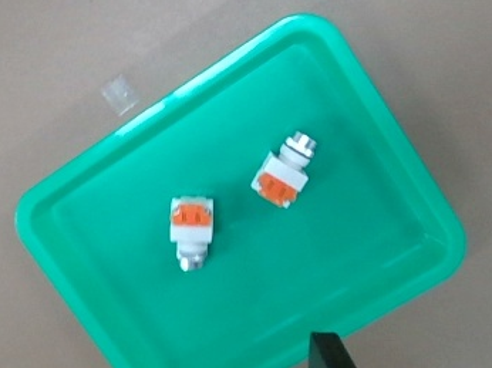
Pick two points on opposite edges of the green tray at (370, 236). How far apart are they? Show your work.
True size: about 32.5 cm
Edges: (85, 326), (398, 127)
Apparent size = sqrt((398 - 85)^2 + (326 - 127)^2) = 371 px
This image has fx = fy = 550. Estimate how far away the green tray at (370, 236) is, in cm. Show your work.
Depth = focal length * true size / apparent size = 550 * 32.5 / 371 = 48.2 cm
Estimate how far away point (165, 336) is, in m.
0.527
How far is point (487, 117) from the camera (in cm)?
47.0
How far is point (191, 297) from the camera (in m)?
0.519
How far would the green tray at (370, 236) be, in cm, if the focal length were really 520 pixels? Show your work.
Depth = focal length * true size / apparent size = 520 * 32.5 / 371 = 45.6 cm
